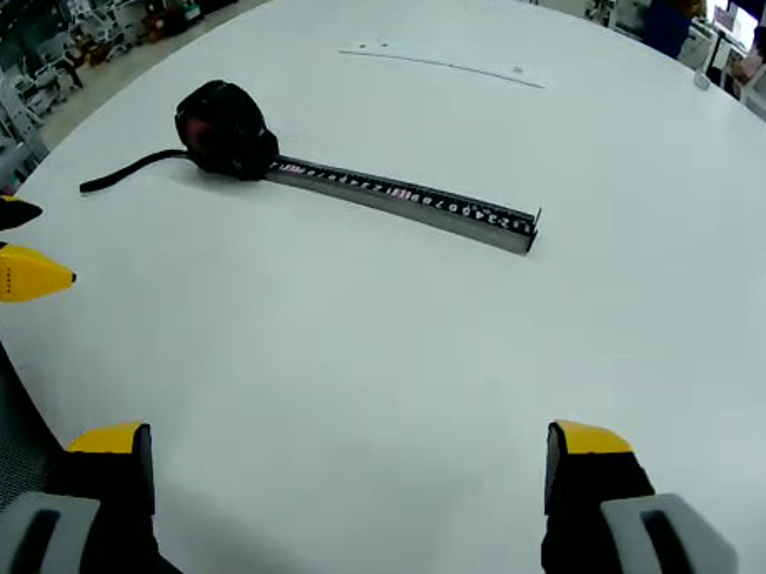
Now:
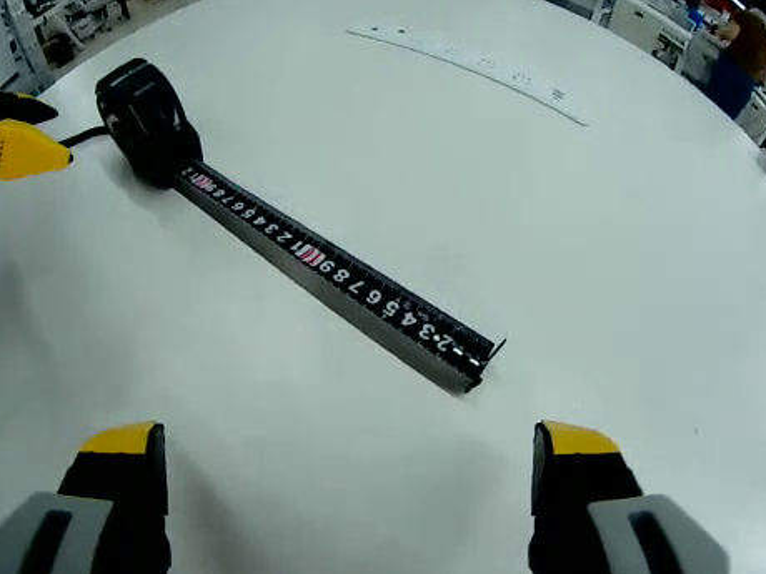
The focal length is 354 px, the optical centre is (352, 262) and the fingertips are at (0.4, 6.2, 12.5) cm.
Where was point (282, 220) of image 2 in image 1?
[370, 179]
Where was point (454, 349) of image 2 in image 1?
[513, 224]
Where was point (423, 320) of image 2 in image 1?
[487, 213]
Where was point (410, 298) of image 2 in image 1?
[475, 203]
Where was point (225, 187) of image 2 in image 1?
[313, 168]
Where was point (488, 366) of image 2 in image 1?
[534, 236]
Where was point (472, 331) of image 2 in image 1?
[519, 212]
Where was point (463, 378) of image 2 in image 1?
[524, 238]
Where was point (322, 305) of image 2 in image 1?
[416, 223]
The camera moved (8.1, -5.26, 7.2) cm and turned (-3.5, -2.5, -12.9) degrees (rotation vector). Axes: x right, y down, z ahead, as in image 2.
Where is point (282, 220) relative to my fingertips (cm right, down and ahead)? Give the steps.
Match in image 1: (370, 179)
Lens distortion: small
With the camera's turn undone = (370, 179) rotated by (3.5, 2.5, 12.9) degrees = (407, 164)
Shift in x = 407 - 282 = 125 px
Pixels from centre = 407 - 352 = 55 px
Depth = (focal length * move right - pixels from centre * move ahead) / shift = (354 * 8.1 - 55 * 7.2) / 125 = (2867.4 - 396) / 125 = 2471.4 / 125 = 19.8 cm
Right of the camera = (x - centre x) * depth / focal length = (282 - 352) * 19.8 / 354 = -3.9 cm
Down from the camera = (y - centre y) * depth / focal length = (220 - 262) * 19.8 / 354 = -2.3 cm
Offset = (right, down, depth) - fingertips = (-3.9, -2.3, 19.8) - (0.4, 6.2, 12.5) = (-4.3, -8.5, 7.3) cm
Would the fingertips close on that exact spot? no
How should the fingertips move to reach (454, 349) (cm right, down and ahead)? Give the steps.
Match in image 1: (513, 224)
Lens distortion: small
With the camera's turn undone = (513, 224) rotated by (3.5, 2.5, 12.9) degrees = (540, 241)
Shift in y = 241 - 349 = -108 px
Pixels from centre = 241 - 262 = -21 px
Depth = (focal length * move down - pixels from centre * move ahead) / shift = (354 * (-5.26) - (-21) * 7.2) / (-108) = (-1862.04 - (-151.2)) / (-108) = -1710.84 / (-108) = 15.8 cm
Right of the camera ~ 4.8 cm
Down from the camera ~ 4.1 cm
Offset = (right, down, depth) - fingertips = (4.8, 4.1, 15.8) - (0.4, 6.2, 12.5) = (4.4, -2.1, 3.3) cm
Would the fingertips close on that exact spot? no
